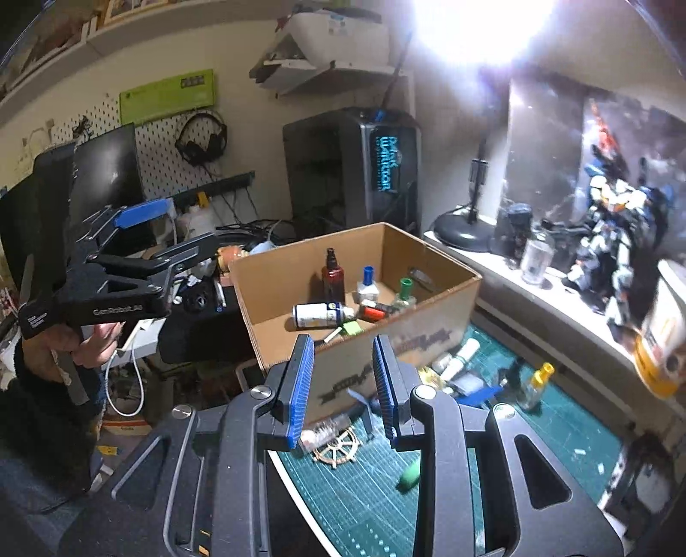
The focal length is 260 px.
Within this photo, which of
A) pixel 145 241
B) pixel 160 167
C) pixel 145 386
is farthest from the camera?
pixel 145 386

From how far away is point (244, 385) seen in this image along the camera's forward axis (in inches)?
15.79

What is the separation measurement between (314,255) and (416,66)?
0.583 m

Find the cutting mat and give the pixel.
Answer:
[365, 506]

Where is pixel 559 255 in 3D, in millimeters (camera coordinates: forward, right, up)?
(389, 431, 41)

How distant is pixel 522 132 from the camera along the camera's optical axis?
336 mm

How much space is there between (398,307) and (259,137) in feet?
2.726

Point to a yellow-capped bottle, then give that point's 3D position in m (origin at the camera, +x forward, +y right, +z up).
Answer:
[536, 386], at (0.300, 0.302, -0.170)

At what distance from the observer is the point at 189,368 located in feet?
3.983

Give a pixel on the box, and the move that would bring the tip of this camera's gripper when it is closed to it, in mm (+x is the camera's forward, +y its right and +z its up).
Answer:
(422, 341), offset (239, 118, -59)

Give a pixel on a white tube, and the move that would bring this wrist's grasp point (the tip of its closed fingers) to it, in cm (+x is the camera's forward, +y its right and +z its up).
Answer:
[461,356], offset (28.1, 20.7, -10.2)

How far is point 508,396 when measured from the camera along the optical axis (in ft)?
1.083

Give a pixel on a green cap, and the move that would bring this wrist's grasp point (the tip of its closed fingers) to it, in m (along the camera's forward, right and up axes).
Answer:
(410, 476), offset (0.114, 0.082, -0.203)

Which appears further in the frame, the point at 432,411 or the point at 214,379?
the point at 214,379

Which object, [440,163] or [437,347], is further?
[440,163]

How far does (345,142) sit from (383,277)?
1.083ft

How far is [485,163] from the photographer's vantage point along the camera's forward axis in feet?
1.445

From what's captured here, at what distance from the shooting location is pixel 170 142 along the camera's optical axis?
739mm

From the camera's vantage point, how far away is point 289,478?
0.269 m

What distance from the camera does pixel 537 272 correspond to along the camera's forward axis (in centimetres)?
35.0

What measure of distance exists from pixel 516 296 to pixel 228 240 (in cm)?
85.0

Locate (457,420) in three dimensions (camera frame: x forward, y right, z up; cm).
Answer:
(6.6, 3.5, -4.3)
